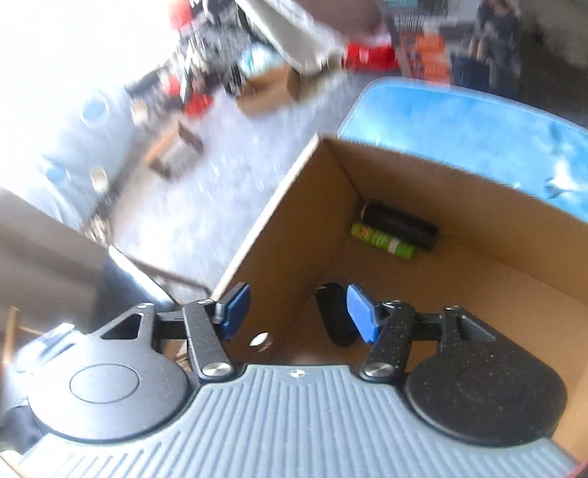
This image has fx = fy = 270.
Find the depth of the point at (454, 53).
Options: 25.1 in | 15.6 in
25.1 in
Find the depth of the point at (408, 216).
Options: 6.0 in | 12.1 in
12.1 in
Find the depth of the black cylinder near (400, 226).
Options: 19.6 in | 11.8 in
11.8 in
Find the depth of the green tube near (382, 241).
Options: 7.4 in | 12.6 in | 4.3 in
12.6 in
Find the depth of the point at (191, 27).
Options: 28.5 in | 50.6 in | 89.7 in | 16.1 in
50.6 in
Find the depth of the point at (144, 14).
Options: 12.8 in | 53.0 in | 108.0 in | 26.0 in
53.0 in
